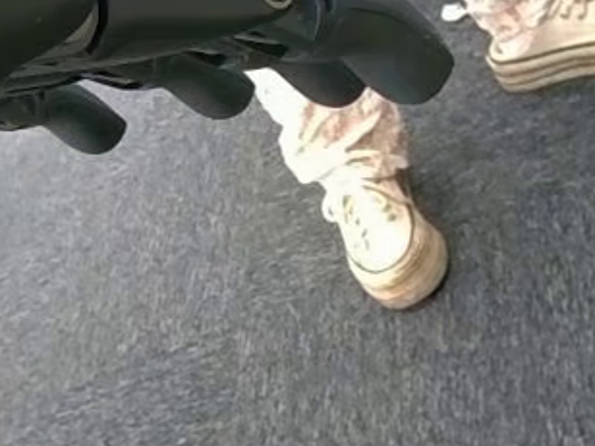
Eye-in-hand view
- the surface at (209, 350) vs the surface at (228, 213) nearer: surface at (209, 350)
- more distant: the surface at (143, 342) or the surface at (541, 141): surface at (143, 342)
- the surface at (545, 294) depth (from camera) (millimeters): 814
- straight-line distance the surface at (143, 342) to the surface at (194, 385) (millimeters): 167
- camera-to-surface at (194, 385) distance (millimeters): 1075
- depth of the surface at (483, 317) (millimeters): 844
